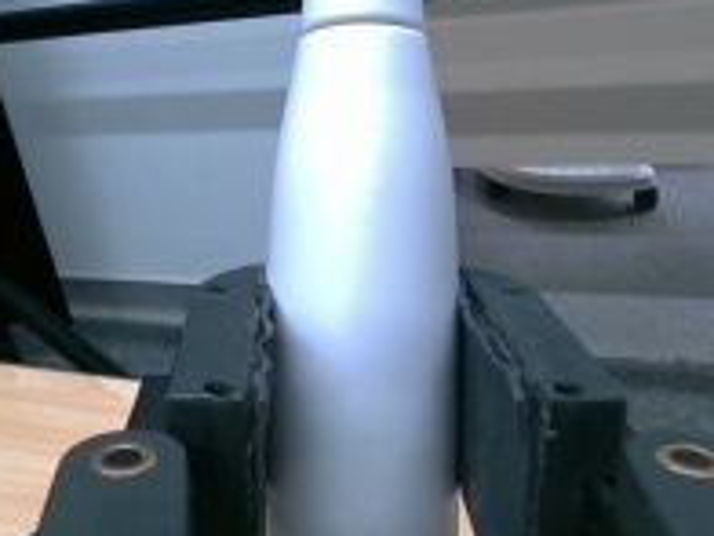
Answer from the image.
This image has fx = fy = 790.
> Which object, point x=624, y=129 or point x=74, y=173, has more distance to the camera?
Point x=74, y=173
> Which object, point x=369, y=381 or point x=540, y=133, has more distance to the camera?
Point x=540, y=133
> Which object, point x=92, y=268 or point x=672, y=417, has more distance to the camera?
Point x=92, y=268
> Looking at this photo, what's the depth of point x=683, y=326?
Roughly 1.37 m
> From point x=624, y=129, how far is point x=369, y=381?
Roughly 1.21 m
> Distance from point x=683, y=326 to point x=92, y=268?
Roughly 1.15 m
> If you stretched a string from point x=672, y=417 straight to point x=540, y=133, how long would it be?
Roughly 0.47 m
